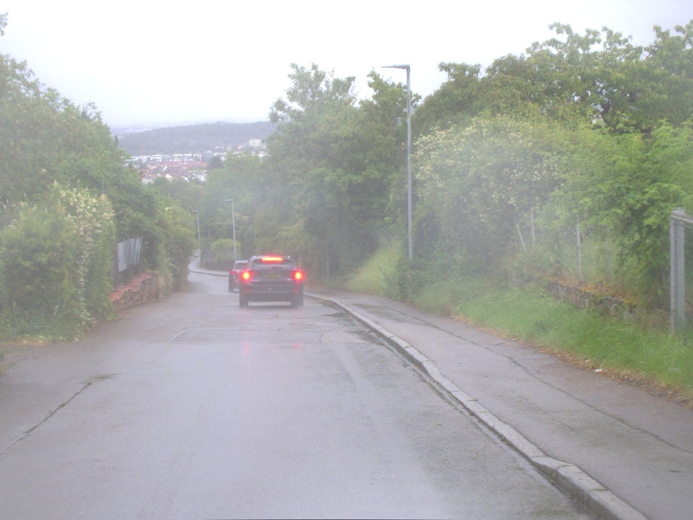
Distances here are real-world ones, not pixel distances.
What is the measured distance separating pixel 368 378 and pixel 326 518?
9.00m

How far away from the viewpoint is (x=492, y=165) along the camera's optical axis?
29049 mm

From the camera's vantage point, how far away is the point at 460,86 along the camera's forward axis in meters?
38.0

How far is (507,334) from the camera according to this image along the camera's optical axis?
23.0m

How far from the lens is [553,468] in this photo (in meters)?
10.3

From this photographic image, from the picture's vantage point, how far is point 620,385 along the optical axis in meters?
15.5

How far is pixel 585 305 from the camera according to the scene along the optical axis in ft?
70.2

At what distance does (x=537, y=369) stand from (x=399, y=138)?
39028 millimetres

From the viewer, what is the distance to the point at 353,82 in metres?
66.1

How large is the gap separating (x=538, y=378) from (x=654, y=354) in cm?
141

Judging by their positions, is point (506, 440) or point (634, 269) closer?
point (506, 440)

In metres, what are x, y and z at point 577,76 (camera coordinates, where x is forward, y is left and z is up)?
(37.92, -5.87, 4.64)

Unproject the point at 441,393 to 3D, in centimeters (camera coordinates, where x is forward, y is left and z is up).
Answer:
(1562, -100, -139)

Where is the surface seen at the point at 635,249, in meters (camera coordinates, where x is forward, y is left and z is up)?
(17.97, -3.48, 0.13)

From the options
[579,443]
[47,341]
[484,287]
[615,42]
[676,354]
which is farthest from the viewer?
[615,42]

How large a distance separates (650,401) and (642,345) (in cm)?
256

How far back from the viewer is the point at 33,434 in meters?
12.2

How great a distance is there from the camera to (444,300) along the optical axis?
3169 cm

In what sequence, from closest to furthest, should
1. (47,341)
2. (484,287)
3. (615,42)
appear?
1. (47,341)
2. (484,287)
3. (615,42)

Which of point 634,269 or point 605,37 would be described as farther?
point 605,37

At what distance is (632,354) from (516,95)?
20.8 metres

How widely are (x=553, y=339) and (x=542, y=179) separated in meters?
8.70

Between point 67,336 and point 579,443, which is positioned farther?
point 67,336
